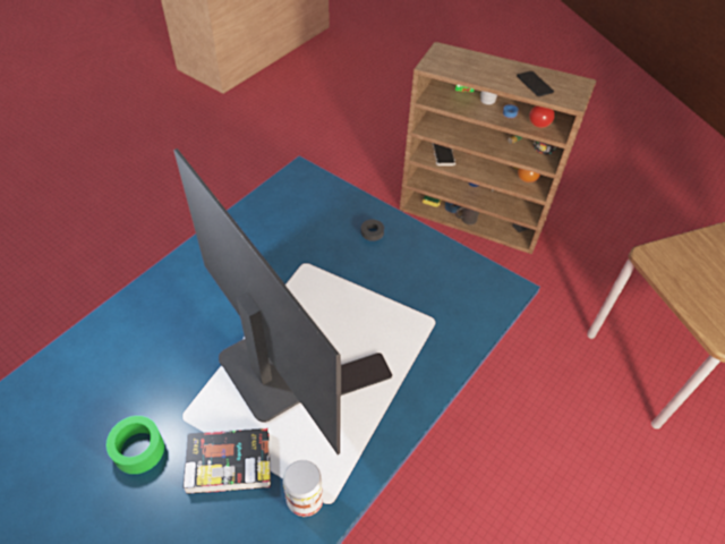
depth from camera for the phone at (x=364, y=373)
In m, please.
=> ~1.41 m
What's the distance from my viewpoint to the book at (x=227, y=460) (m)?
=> ~1.25 m
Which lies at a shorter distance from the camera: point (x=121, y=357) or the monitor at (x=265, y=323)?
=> the monitor at (x=265, y=323)
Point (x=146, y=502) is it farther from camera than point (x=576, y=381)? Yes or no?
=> no
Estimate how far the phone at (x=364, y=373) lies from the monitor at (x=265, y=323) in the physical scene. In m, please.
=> ~0.32 m
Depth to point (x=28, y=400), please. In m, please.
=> ~1.35 m
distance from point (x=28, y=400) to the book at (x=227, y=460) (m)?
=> ~0.50 m
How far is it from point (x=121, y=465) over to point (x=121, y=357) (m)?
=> ~0.30 m
